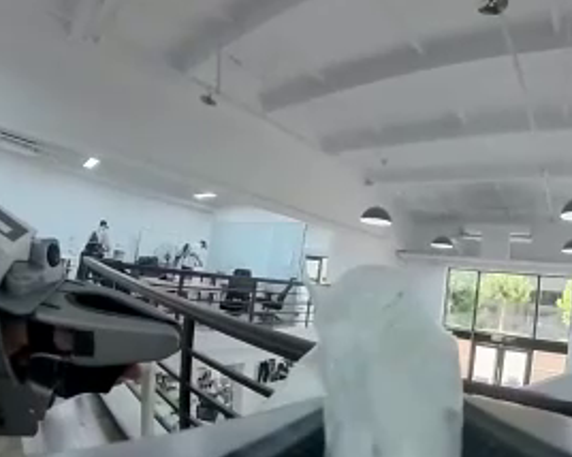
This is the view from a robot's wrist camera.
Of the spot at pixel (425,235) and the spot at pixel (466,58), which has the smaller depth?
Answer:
the spot at pixel (466,58)
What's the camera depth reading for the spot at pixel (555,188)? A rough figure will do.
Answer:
4.2 meters
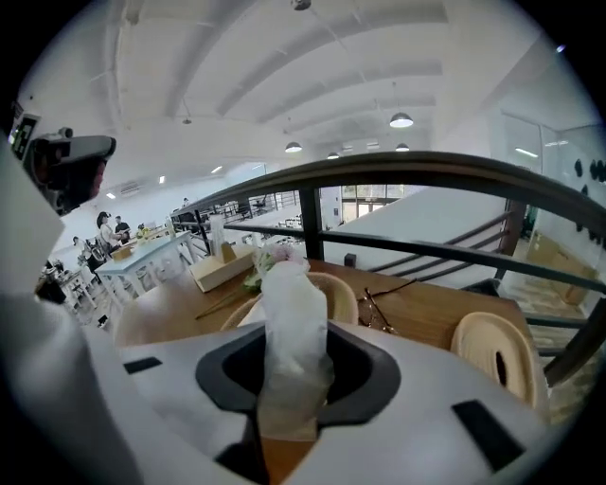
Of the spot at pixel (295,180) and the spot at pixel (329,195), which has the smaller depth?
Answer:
the spot at pixel (295,180)
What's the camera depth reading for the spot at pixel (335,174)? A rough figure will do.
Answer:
0.4 meters
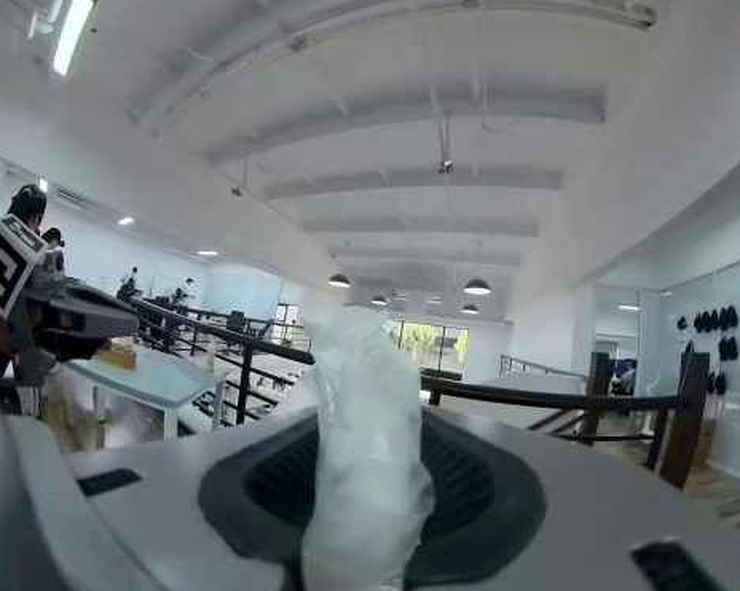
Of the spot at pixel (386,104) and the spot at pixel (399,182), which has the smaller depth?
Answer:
the spot at pixel (386,104)
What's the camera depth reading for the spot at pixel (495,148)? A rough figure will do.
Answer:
2.5 meters
